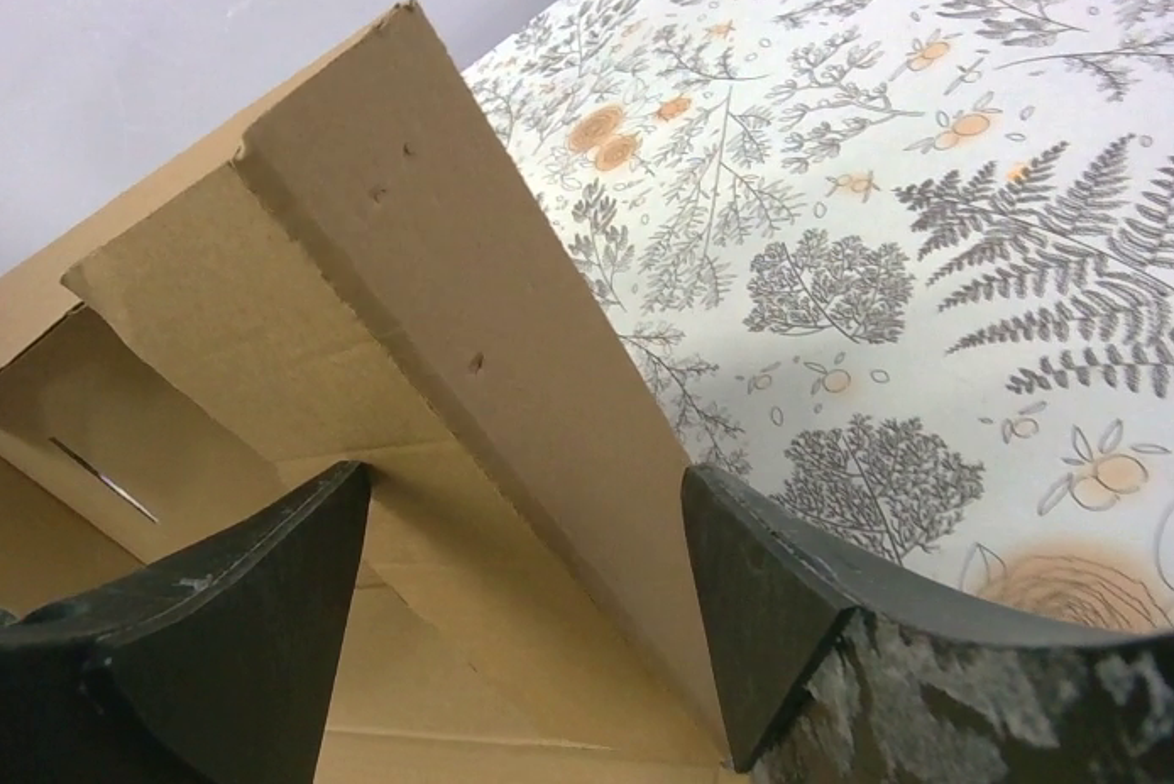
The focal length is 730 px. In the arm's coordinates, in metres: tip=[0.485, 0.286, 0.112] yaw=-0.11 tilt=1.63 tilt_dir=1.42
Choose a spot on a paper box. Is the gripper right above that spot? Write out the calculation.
Paper box: pixel (313, 305)
Going straight down, the gripper lands at: (524, 475)
Gap right in the picture ~ -0.003 m
Gap up in the picture ~ 0.000 m
Picture right, in the arm's axes = (cos(yaw), sin(yaw)) = (cos(-0.11), sin(-0.11)) = (0.994, -0.110)
Picture up, in the arm's axes = (-sin(yaw), cos(yaw)) = (0.110, 0.994)
Move = gap right * picture right + gap up * picture up = -0.003 * (0.994, -0.110) + 0.000 * (0.110, 0.994) = (-0.003, 0.000) m
Target = tip + move = (0.485, 0.286) + (-0.003, 0.000) = (0.482, 0.286) m
Length of the move = sqrt((-0.003)**2 + 0.000**2) = 0.003 m
Lined up (within 0.02 m)? 0.003 < 0.02, so yes
